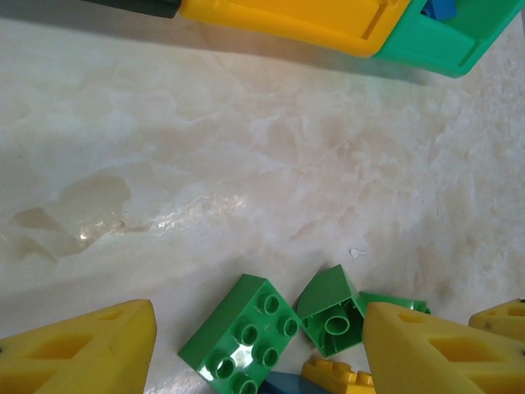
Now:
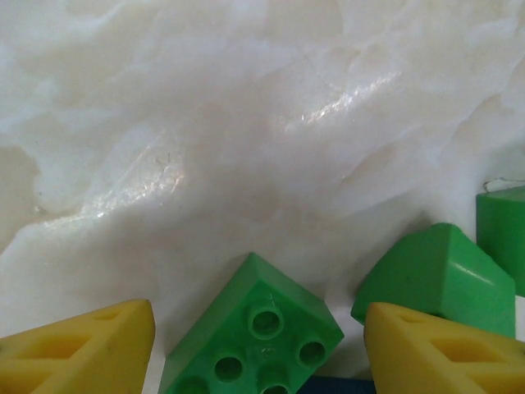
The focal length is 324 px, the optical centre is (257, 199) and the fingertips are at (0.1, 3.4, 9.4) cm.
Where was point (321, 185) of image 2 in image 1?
[282, 237]
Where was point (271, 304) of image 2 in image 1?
[275, 293]
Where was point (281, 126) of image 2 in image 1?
[267, 201]
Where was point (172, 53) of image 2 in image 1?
[223, 149]
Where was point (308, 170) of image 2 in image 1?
[277, 227]
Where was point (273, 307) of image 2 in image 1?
[276, 295]
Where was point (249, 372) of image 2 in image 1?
[256, 342]
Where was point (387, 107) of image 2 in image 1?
[313, 202]
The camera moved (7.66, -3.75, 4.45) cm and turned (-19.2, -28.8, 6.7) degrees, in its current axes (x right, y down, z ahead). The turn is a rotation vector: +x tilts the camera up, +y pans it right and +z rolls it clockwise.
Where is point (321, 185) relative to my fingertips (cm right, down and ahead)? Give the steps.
In image 1: (282, 237)
Lens distortion: small
With the camera's turn undone = (282, 237) rotated by (19.2, 28.8, -6.7) degrees = (472, 106)
Disparity in x = 472 − 321 = 151 px
Pixels from centre = 472 − 257 = 215 px
Depth = (focal length × move right − pixels from centre × move ahead) ÷ disparity = (324 × 7.66 − 215 × 4.45) ÷ 151 = (2481.84 − 956.75) ÷ 151 = 1525.09 ÷ 151 = 10.1 cm
Right of the camera = (x − centre x) × depth ÷ focal length = (321 − 257) × 10.1 ÷ 324 = 2.0 cm
Down from the camera = (y − centre y) × depth ÷ focal length = (185 − 199) × 10.1 ÷ 324 = -0.4 cm
From the fingertips = (right, down, depth) − fingertips = (2.0, -0.4, 10.1) − (0.1, 3.4, 9.4) = (1.9, -3.8, 0.7) cm
If I closed now, would that point be between the fingertips? no
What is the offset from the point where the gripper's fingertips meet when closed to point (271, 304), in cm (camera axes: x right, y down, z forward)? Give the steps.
In image 1: (275, 293)
Lens distortion: small
With the camera's turn undone = (275, 293) rotated by (19.2, 28.8, -6.7) degrees = (462, 172)
Disparity in x = 462 − 271 = 191 px
Pixels from centre = 462 − 257 = 205 px
Depth = (focal length × move right − pixels from centre × move ahead) ÷ disparity = (324 × 7.66 − 205 × 4.45) ÷ 191 = (2481.84 − 912.25) ÷ 191 = 1569.59 ÷ 191 = 8.2 cm
Right of the camera = (x − centre x) × depth ÷ focal length = (271 − 257) × 8.2 ÷ 324 = 0.4 cm
Down from the camera = (y − centre y) × depth ÷ focal length = (304 − 199) × 8.2 ÷ 324 = 2.7 cm
From the fingertips = (right, down, depth) − fingertips = (0.4, 2.7, 8.2) − (0.1, 3.4, 9.4) = (0.3, -0.7, -1.2) cm
If I closed now, would that point be between the fingertips? maybe
